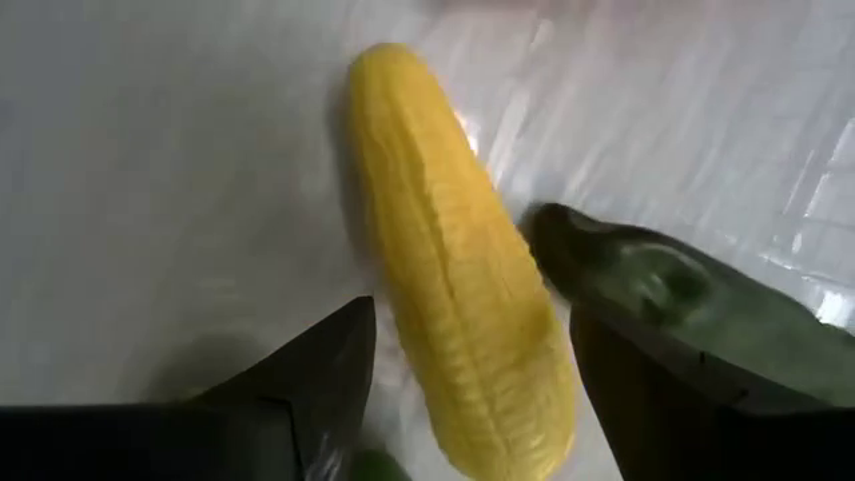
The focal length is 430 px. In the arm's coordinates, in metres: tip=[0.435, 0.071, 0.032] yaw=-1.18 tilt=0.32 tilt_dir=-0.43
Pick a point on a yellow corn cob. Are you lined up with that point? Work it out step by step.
Yellow corn cob: pixel (441, 269)
Spot straight below the gripper: (471, 315)
Gap right in the picture ≈ -0.010 m
Gap up in the picture ≈ 0.014 m
Picture right, in the arm's axes = (cos(yaw), sin(yaw)) = (cos(-1.18), sin(-1.18)) = (0.381, -0.925)
Picture up, in the arm's axes = (-sin(yaw), cos(yaw)) = (0.925, 0.381)
Move = gap right · picture right + gap up · picture up = -0.010 · (0.381, -0.925) + 0.014 · (0.925, 0.381) = (0.009, 0.015) m
Target = tip + move = (0.435, 0.071) + (0.009, 0.015) = (0.444, 0.086) m
Distance to move = √(0.009² + 0.015²) = 0.017 m
Lined up (within 0.02 m)? 0.017 < 0.02, so yes
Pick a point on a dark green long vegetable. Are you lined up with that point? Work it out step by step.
Dark green long vegetable: pixel (668, 286)
Spot straight below the gripper: (471, 315)
Gap right in the picture ≈ 0.060 m
Gap up in the picture ≈ 0.003 m
Picture right, in the arm's axes = (cos(yaw), sin(yaw)) = (cos(-1.18), sin(-1.18)) = (0.381, -0.925)
Picture up, in the arm's axes = (-sin(yaw), cos(yaw)) = (0.925, 0.381)
Move = gap right · picture right + gap up · picture up = 0.060 · (0.381, -0.925) + 0.003 · (0.925, 0.381) = (0.026, -0.054) m
Target = tip + move = (0.435, 0.071) + (0.026, -0.054) = (0.461, 0.017) m
Distance to move = √(0.026² + (-0.054)²) = 0.060 m
Lined up (within 0.02 m)? 0.060 ≥ 0.02, so no
